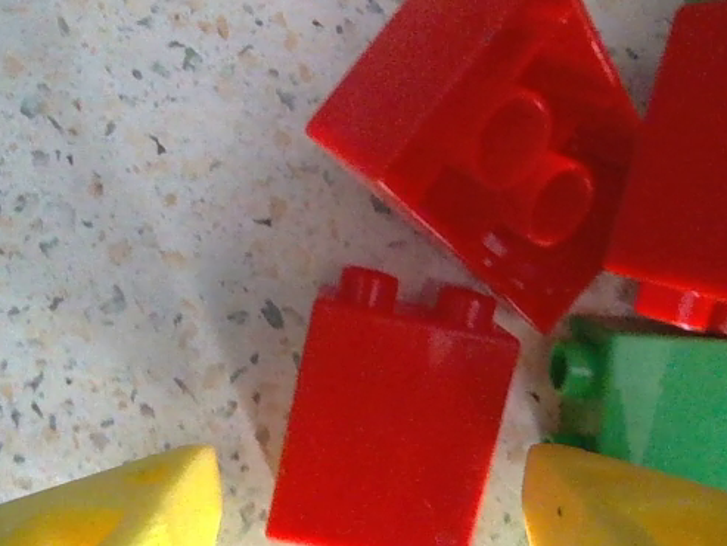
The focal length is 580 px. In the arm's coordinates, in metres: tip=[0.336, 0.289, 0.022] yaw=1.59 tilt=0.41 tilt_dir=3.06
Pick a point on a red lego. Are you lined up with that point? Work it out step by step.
Red lego: pixel (397, 416)
Where the gripper would land: (370, 474)
Error right in the picture ≈ 0.004 m
Error up in the picture ≈ 0.011 m
Picture right, in the arm's axes = (cos(yaw), sin(yaw)) = (cos(1.59), sin(1.59)) = (-0.019, 1.000)
Picture up, in the arm's axes = (-sin(yaw), cos(yaw)) = (-1.000, -0.019)
Move = error right · picture right + error up · picture up = 0.004 · (-0.019, 1.000) + 0.011 · (-1.000, -0.019) = (-0.011, 0.004) m
New position = tip + move = (0.336, 0.289) + (-0.011, 0.004) = (0.325, 0.293) m
Length of the move = √((-0.011)² + 0.004²) = 0.012 m
Lined up (within 0.02 m)? 0.012 < 0.02, so yes
